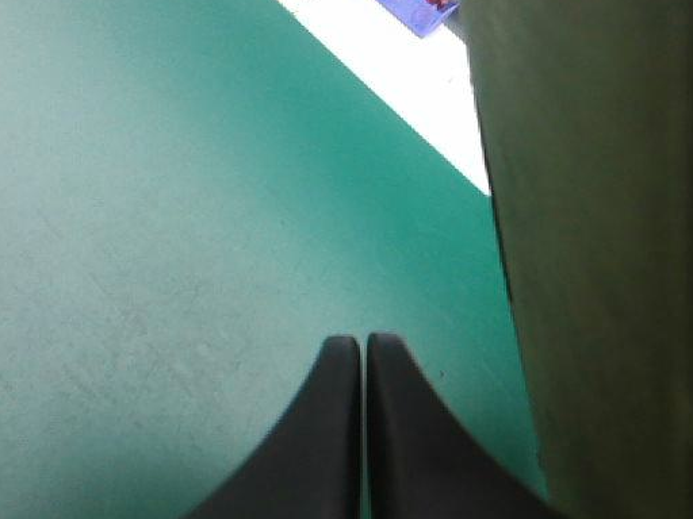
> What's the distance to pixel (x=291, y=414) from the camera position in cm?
9.1 cm
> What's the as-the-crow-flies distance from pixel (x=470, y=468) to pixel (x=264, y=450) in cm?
2.4 cm
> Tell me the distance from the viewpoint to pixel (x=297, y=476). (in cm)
7.6 cm
